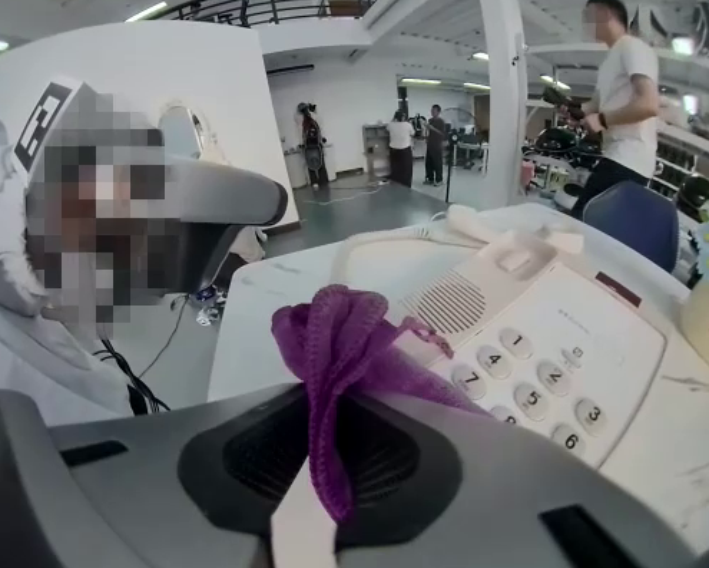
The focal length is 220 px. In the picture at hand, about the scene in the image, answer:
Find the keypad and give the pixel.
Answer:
(546, 373)

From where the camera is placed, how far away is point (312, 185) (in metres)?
4.168

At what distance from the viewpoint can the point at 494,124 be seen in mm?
1442

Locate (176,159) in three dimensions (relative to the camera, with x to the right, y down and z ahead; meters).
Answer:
(-0.079, -0.057, 0.070)

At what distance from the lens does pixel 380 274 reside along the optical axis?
10.53 inches

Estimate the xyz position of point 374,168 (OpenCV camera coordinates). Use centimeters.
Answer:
(52.6, -275.6, 481.0)

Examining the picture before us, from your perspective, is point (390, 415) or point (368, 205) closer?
point (390, 415)

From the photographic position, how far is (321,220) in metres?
2.680

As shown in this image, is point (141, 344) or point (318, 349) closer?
point (318, 349)

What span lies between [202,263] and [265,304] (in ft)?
0.394

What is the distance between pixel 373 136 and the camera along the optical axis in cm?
436.4

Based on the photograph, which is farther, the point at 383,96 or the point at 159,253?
the point at 383,96

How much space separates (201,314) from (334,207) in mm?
2298

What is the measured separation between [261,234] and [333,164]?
3.167 m

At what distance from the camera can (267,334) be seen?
0.655ft

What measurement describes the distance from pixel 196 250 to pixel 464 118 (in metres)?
7.018

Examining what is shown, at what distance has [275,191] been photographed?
103 millimetres

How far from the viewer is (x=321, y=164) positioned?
12.045 feet
